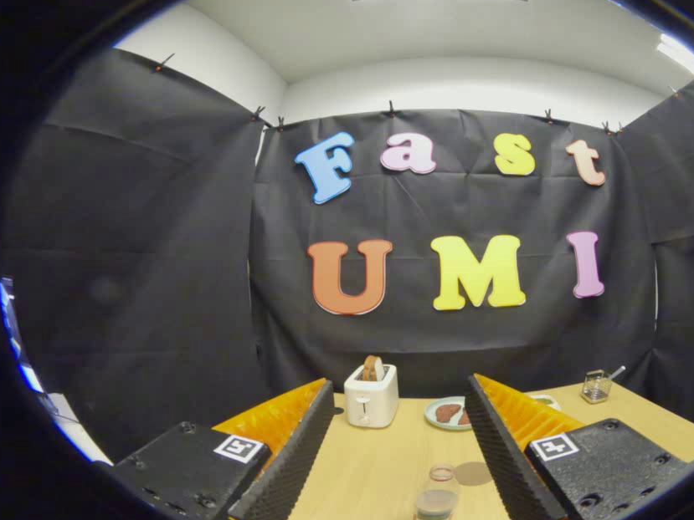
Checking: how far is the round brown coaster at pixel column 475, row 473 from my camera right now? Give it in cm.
34.3 centimetres

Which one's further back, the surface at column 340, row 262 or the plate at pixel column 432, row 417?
the surface at column 340, row 262

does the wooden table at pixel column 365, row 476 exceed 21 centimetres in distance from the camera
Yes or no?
yes

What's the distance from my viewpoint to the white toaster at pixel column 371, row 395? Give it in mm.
615 millimetres

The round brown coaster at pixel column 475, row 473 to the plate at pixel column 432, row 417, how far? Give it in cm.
27.6 centimetres

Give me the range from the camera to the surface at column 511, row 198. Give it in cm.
91.5 centimetres

